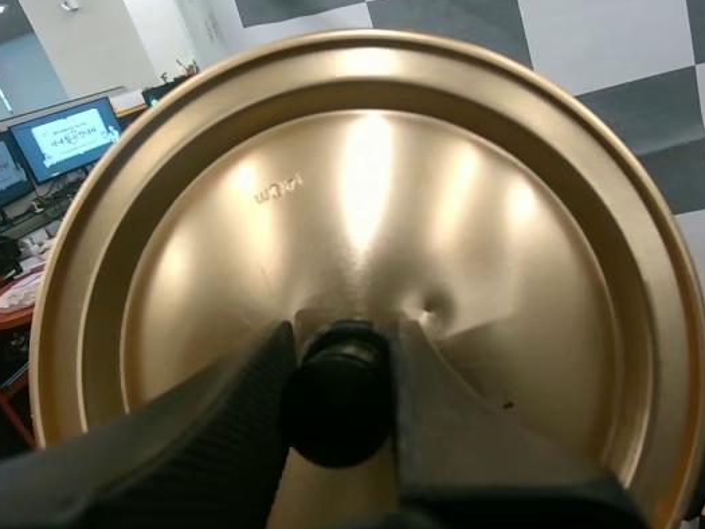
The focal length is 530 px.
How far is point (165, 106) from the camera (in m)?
0.147
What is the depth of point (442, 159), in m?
0.146
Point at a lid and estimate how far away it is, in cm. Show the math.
Position in the image: (372, 173)
Opposite edges: (68, 215), (701, 304)
Span in pixels = √((701 - 68)² + (304 - 215)²) = 639 px
Real span ≈ 17.4 cm
Depth = focal length · real span / span in pixels = 530 · 17.4 / 639 = 14.4 cm
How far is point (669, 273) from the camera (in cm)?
13.7
